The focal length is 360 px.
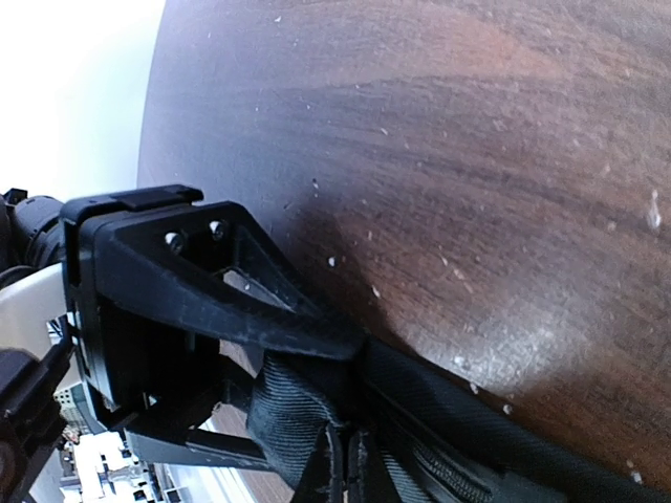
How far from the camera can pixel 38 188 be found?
0.490 metres

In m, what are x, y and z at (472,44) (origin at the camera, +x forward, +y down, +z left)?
(0.071, -0.049, -0.031)

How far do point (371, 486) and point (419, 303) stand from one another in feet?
0.153

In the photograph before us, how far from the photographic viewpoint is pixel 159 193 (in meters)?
0.125

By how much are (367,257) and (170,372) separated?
4.00 inches

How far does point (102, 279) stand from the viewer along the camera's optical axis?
86mm

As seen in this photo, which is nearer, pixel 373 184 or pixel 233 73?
pixel 373 184

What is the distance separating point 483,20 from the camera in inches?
2.66

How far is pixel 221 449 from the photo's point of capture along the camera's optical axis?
10.9 centimetres

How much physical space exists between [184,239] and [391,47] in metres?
0.087

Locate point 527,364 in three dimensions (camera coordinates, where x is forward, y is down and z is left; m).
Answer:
(0.066, 0.025, -0.040)

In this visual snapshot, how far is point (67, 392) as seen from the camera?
2.045ft

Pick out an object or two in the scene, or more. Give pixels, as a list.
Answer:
- tie (283, 409)

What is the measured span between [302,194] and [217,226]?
33 mm

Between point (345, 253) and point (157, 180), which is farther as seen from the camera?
point (157, 180)

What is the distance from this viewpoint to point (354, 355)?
94 mm

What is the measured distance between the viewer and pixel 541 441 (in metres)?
0.060

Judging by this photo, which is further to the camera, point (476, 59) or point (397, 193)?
point (397, 193)
